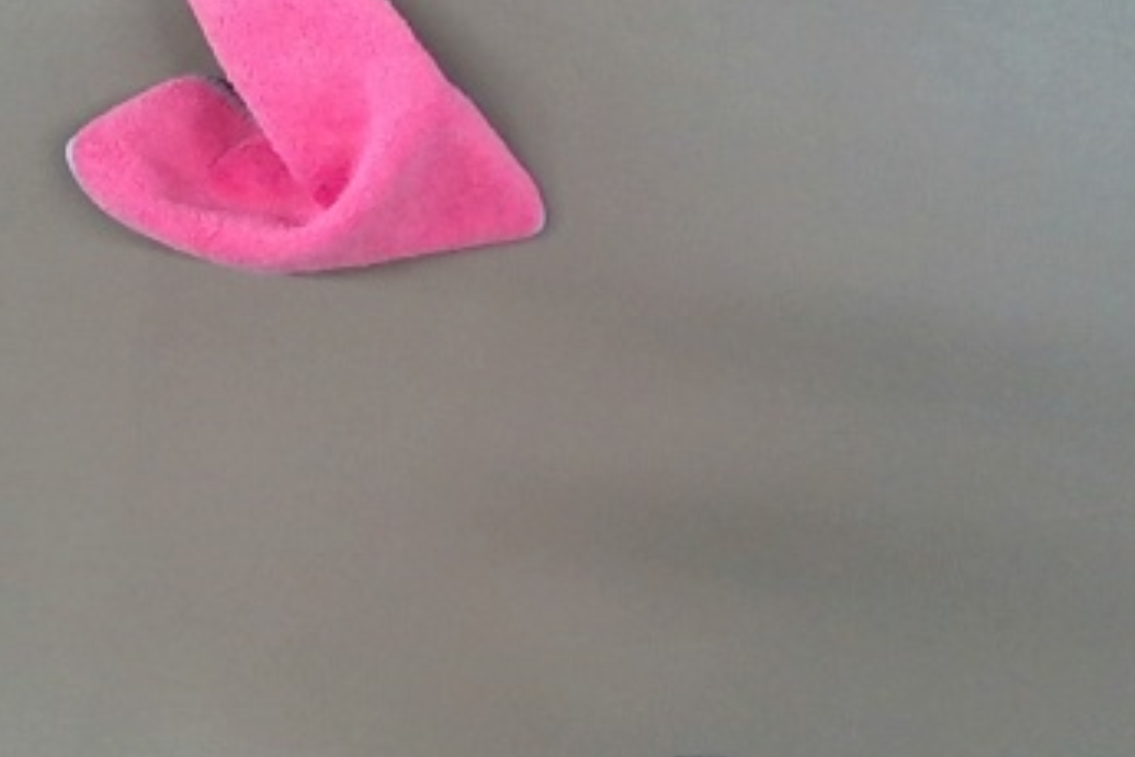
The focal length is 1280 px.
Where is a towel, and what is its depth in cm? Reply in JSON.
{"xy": [330, 153], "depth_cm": 49.8}
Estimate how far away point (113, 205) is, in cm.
52.6
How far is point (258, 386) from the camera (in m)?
0.574
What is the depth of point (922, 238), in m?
0.559
